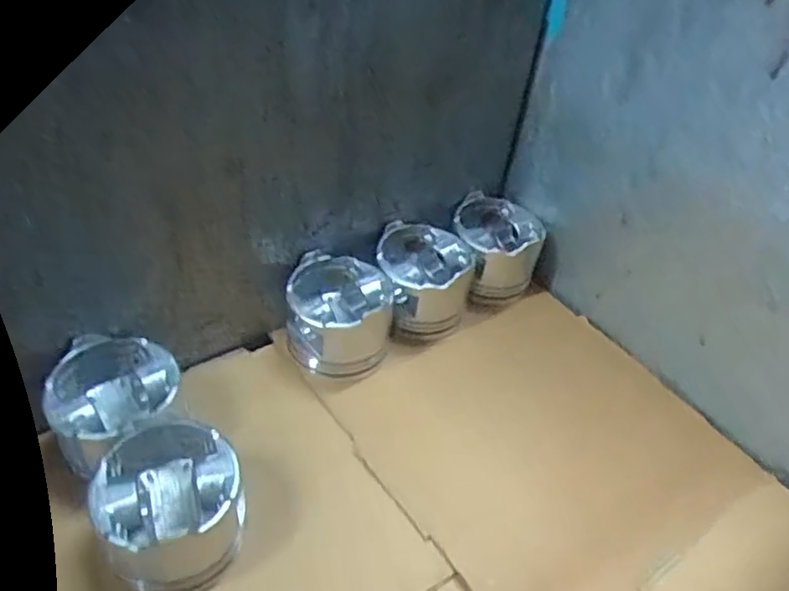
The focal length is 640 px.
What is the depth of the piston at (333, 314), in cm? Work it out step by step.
Opposite edges: (339, 255), (339, 380)
True size: about 12.3 cm
Size in the image = 380 - 255 = 125 px
Distance from the camera = focal length * true size / size in the image = 640 * 12.3 / 125 = 63.0 cm
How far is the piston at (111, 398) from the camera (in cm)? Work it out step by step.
Opposite edges: (61, 452), (170, 352)
True size: about 12.0 cm
Size in the image = sqrt((170 - 61)^2 + (452 - 352)^2) = 148 px
Distance from the camera = focal length * true size / size in the image = 640 * 12.0 / 148 = 51.9 cm
